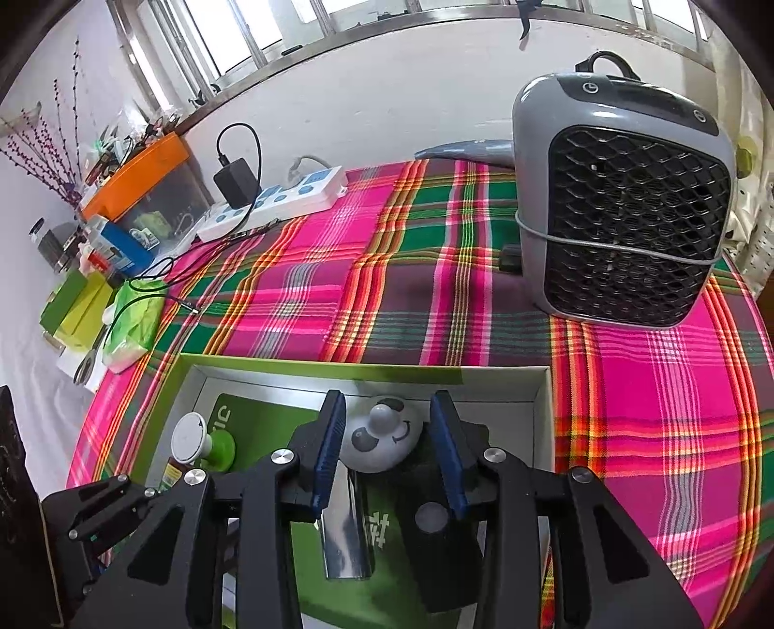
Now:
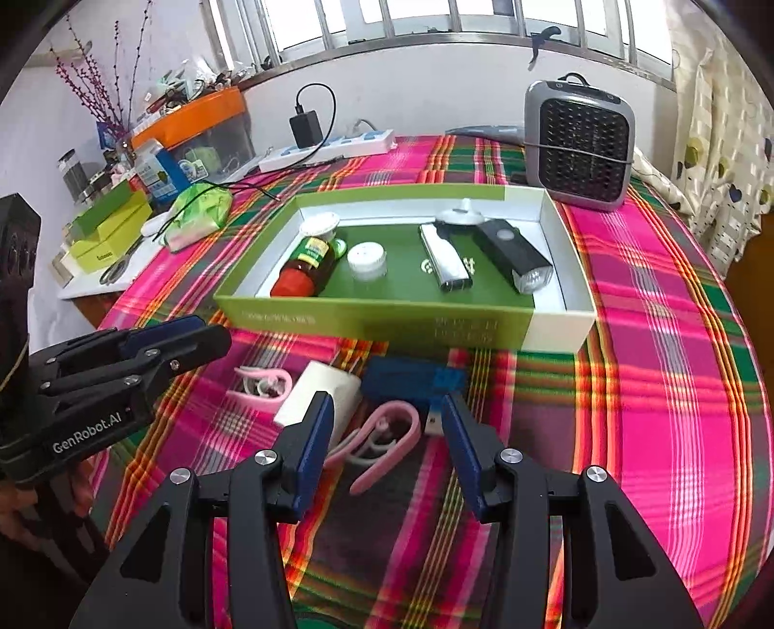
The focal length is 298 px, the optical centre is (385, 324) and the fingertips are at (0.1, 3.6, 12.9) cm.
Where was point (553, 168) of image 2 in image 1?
[575, 281]
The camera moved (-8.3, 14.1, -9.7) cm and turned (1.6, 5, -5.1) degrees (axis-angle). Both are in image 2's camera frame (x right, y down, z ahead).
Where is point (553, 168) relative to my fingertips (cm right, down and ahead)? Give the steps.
Match in image 1: (575, 281)
Lens distortion: too large to triangulate
Depth by eye ~ 22.6 cm
Right of the camera ~ 16.3 cm
Down from the camera ~ -15.2 cm
From the fingertips = (right, down, depth) - fingertips = (16.3, -15.2, 22.6) - (0.1, 3.6, 12.9) = (16.2, -18.8, 9.7) cm
Between the fingers? no
